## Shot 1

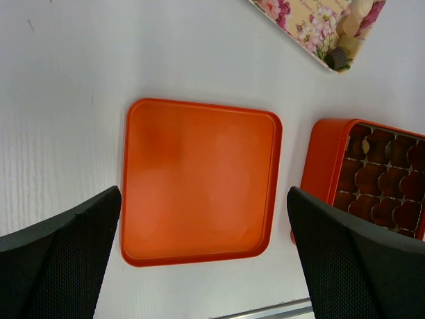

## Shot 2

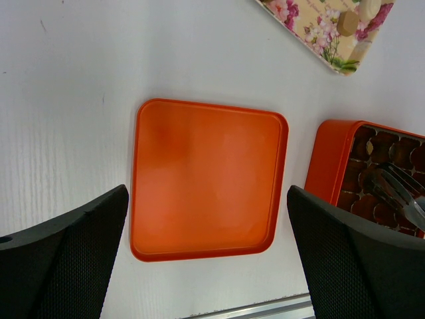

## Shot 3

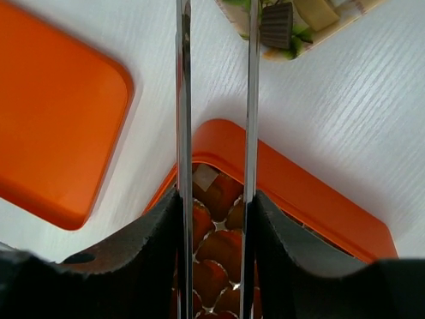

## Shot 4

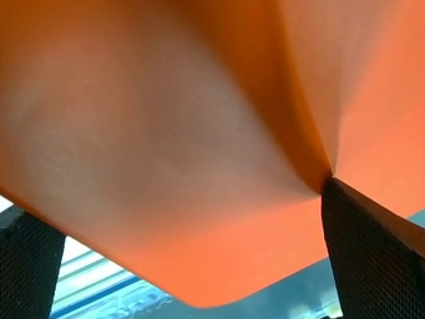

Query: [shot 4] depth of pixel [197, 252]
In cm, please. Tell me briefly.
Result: I'd estimate 14.9 centimetres.
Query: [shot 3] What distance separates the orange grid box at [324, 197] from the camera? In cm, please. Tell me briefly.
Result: It's 23.9 centimetres away.
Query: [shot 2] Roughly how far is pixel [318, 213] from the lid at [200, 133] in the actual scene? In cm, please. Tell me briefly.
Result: About 20.9 centimetres, straight-line.
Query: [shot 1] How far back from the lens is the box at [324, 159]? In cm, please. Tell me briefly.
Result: It's about 33.8 centimetres away.
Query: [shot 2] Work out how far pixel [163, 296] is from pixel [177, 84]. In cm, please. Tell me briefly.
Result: That's roughly 25.6 centimetres.
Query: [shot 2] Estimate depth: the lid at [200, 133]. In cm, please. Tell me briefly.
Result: I'd estimate 30.2 centimetres.
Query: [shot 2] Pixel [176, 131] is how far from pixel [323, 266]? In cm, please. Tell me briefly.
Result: Estimated: 22.0 centimetres.
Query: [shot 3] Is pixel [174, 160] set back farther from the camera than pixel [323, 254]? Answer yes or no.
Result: Yes.
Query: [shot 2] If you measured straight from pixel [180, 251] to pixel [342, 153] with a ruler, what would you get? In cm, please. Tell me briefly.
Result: The distance is about 22.9 centimetres.
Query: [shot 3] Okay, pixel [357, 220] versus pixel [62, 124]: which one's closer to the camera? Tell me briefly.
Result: The closer one is pixel [357, 220].
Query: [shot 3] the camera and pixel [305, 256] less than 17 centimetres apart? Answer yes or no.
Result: Yes.
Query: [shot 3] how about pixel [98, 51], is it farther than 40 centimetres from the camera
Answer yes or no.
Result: No.
